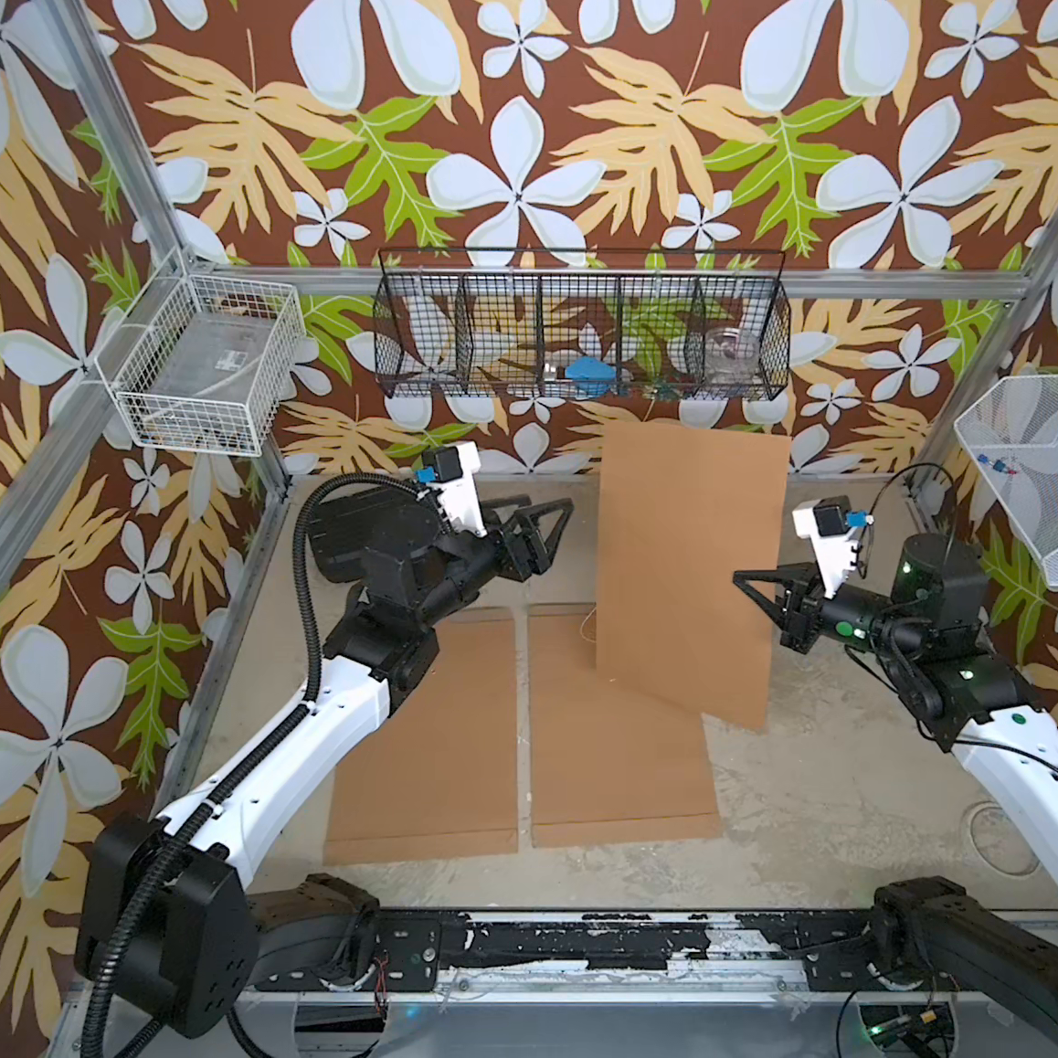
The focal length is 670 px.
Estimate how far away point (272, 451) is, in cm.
120.6
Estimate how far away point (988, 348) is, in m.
1.03
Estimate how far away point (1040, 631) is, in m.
0.96
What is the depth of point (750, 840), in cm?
84.3
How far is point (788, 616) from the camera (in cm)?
67.6
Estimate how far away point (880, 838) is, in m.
0.84
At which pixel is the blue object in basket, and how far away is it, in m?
(592, 377), 0.954 m
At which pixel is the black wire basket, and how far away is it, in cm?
(600, 324), 101.1 cm
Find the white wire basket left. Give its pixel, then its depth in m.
(229, 340), 0.923 m
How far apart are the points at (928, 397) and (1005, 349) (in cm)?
13.3
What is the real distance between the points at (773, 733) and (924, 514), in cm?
58.6
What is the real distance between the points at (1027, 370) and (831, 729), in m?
0.60
